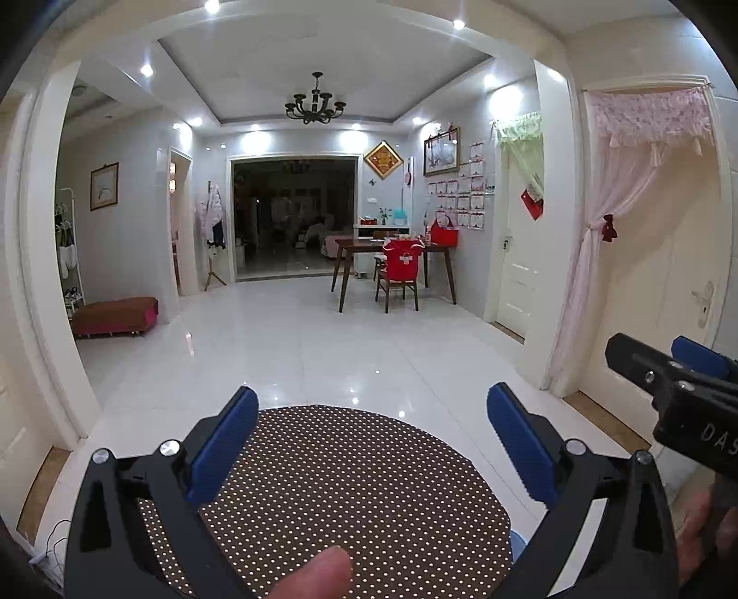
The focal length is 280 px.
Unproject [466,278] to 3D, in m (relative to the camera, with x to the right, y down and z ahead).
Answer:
(1.133, -0.354, 3.250)

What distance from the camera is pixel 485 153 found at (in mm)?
2549

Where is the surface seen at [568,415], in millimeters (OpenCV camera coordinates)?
(1273, 700, 1415)

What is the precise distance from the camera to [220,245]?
388.6 cm

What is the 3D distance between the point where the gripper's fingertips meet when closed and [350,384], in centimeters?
178.6

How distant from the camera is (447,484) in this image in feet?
1.205

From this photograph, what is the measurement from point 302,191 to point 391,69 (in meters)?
3.254

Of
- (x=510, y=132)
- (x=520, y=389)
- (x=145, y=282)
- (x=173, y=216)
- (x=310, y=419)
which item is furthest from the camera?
(x=173, y=216)

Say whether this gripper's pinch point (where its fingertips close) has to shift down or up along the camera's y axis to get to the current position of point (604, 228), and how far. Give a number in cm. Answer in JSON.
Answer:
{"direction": "up", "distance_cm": 48.5}

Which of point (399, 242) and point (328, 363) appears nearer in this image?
point (328, 363)

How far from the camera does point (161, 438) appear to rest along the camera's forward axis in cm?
113.8

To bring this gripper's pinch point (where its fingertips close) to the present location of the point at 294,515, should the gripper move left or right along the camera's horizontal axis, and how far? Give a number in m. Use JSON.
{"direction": "left", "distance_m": 0.106}

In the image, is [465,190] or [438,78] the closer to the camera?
[438,78]

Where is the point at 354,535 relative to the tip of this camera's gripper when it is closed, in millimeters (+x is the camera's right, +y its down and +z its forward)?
(-22, 263, 152)

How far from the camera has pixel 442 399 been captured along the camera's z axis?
66.76 inches

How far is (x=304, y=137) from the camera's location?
3.908 m

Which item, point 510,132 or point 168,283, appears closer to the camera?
point 510,132

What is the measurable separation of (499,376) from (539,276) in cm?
78.5

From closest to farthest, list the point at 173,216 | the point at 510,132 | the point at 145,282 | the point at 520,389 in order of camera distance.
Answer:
the point at 520,389 → the point at 510,132 → the point at 145,282 → the point at 173,216

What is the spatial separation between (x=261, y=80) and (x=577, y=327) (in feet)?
12.356

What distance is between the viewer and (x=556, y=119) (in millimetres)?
1234

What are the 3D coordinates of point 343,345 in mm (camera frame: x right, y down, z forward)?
(-238, 319, 2390)

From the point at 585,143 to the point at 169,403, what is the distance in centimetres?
311.5

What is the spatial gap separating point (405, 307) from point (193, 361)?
92.88 inches

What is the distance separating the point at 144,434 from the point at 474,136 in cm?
398.5

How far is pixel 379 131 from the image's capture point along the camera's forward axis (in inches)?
161.61

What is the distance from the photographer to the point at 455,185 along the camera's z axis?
3216mm
